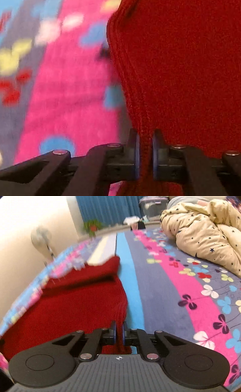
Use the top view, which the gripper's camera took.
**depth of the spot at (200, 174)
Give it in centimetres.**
~7.8 cm

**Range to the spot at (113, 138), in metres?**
~0.257 m

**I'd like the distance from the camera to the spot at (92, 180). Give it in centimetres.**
~7.8 cm

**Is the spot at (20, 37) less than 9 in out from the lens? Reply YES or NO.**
NO

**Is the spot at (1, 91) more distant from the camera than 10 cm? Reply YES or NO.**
YES

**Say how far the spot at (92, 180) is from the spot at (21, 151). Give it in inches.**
~8.2 in

